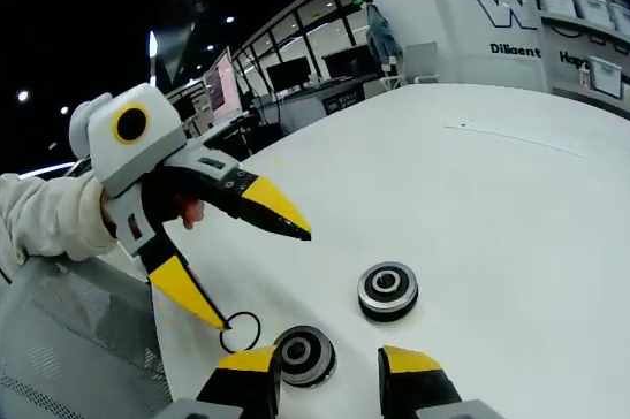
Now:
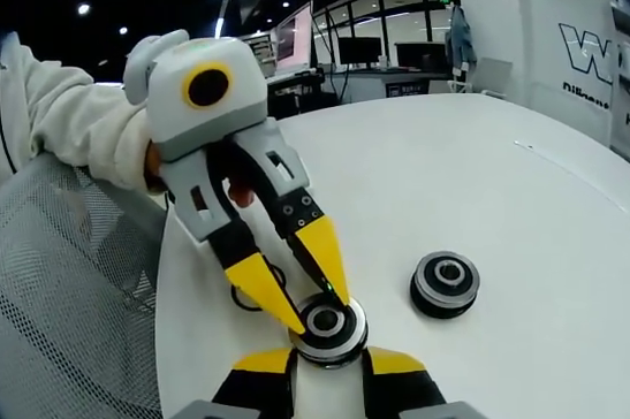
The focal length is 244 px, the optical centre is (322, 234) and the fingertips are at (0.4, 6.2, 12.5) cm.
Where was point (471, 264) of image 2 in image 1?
[406, 267]
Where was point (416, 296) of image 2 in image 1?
[363, 307]
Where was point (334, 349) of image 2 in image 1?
[306, 372]
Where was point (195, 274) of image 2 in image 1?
[193, 337]
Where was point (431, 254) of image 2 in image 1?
[369, 270]
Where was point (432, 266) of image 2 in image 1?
[370, 280]
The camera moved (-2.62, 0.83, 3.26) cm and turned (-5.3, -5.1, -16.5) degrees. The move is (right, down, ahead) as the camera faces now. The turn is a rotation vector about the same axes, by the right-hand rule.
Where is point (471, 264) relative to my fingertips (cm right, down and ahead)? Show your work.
Match in image 1: (406, 267)
Lens distortion: too large to triangulate
Depth ~ 13.2 cm
Right of the camera ~ 9.3 cm
Down from the camera ~ 1.9 cm
From the fingertips = (right, down, depth) - fingertips = (9.3, 1.9, 13.2) - (0.4, 6.2, 12.5) = (8.9, -4.3, 0.7) cm
Between the fingers? no
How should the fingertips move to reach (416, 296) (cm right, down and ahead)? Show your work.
Match in image 1: (363, 307)
Lens distortion: too large to triangulate
Depth ~ 13.4 cm
Right of the camera ~ 5.6 cm
Down from the camera ~ 3.7 cm
From the fingertips = (right, down, depth) - fingertips = (5.6, 3.7, 13.4) - (0.4, 6.2, 12.5) = (5.2, -2.5, 0.9) cm
Between the fingers? no
